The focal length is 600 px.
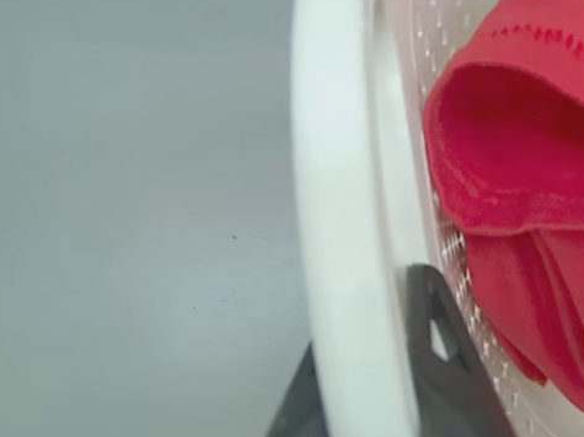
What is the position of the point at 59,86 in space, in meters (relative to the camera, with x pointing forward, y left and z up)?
(0.396, 0.140, 0.080)

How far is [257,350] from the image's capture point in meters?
0.336

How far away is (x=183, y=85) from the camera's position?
38.5 cm

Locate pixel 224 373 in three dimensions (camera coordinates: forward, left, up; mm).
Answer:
(343, 38, -88)

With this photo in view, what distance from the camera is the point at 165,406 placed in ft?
1.154

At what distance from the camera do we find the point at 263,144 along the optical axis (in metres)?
0.370

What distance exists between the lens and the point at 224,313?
1.146ft

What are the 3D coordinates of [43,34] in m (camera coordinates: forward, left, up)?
(0.402, 0.150, 0.112)

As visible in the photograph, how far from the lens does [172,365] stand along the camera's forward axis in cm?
35.4

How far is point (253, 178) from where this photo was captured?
366 millimetres

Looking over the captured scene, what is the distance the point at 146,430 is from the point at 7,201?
0.528 ft

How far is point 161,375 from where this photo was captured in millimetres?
355

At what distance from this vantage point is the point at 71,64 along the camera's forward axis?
398 millimetres

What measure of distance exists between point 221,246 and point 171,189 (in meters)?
0.048

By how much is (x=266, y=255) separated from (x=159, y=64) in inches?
5.44

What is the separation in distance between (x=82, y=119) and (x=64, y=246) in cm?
7.8
